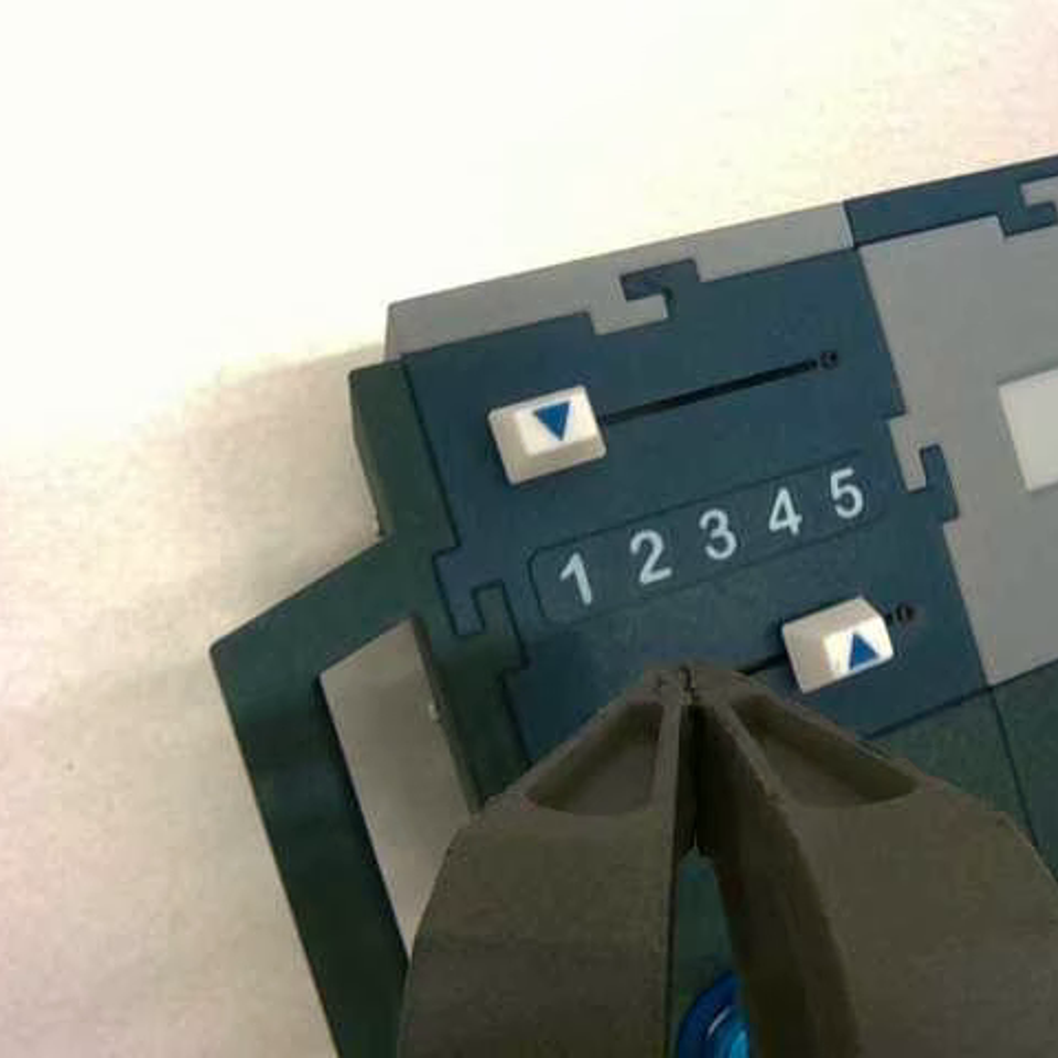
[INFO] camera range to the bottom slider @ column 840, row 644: 18.3 cm
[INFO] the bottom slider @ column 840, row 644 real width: 1.4 cm
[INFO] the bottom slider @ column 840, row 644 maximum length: 2.0 cm
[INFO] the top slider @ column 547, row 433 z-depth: 17.0 cm
